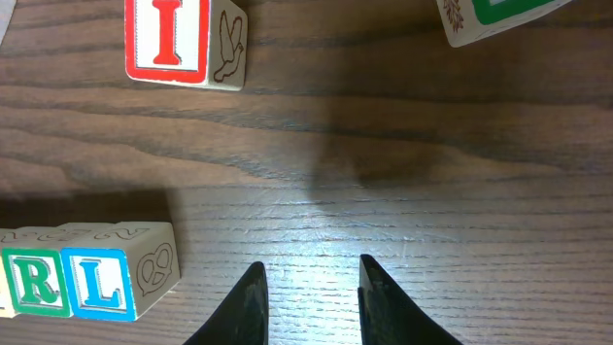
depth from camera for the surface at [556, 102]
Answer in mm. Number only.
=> 107
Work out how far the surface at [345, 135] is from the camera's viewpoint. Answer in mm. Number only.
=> 123
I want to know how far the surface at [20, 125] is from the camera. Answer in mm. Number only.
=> 151
